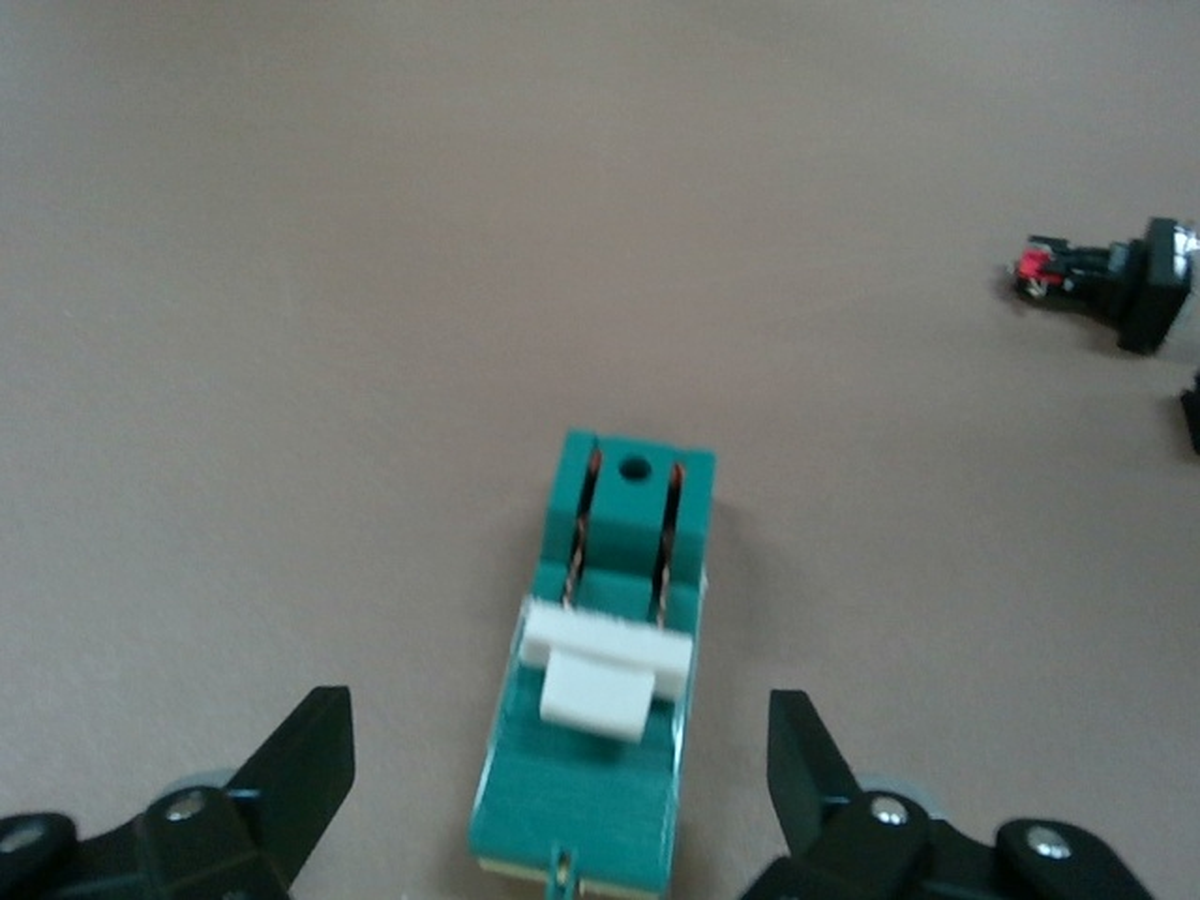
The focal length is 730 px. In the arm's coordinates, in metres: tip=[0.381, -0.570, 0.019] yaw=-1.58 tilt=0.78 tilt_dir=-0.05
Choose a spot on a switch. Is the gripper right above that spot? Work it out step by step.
Switch: pixel (604, 752)
Going straight down, the gripper lands at: (560, 732)
Gap right in the image ~ 0.010 m
Gap up in the image ~ -0.005 m
Image right, in the arm's axes = (cos(yaw), sin(yaw)) = (cos(-1.58), sin(-1.58)) = (-0.009, -1.000)
Image up, in the arm's axes = (-sin(yaw), cos(yaw)) = (1.000, -0.009)
Move = gap right * image right + gap up * image up = 0.010 * (-0.009, -1.000) + (-0.005) * (1.000, -0.009) = (-0.005, -0.010) m
Goal = tip + move = (0.381, -0.570) + (-0.005, -0.010) = (0.376, -0.580) m
Length of the move = sqrt((-0.005)**2 + (-0.010)**2) = 0.011 m
Lined up (within 0.02 m)? 0.011 < 0.02, so yes
